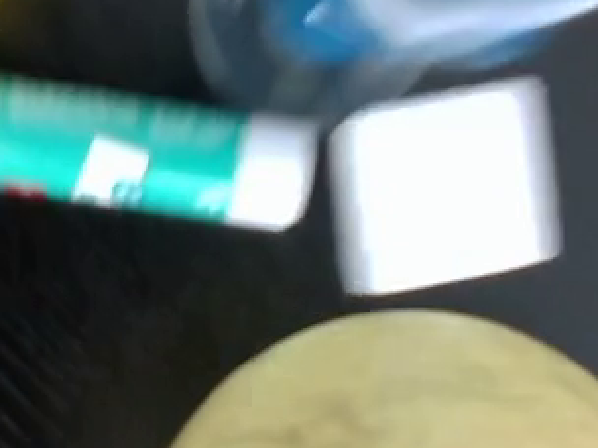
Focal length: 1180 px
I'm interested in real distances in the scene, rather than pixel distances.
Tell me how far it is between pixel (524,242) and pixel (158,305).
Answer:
3.3 inches
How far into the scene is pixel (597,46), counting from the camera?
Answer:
11.1 inches
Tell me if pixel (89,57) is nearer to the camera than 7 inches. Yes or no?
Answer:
No
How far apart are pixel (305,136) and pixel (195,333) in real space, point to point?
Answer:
1.9 inches
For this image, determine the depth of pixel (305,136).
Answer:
10.2 inches
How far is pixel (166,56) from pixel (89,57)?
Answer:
0.7 inches
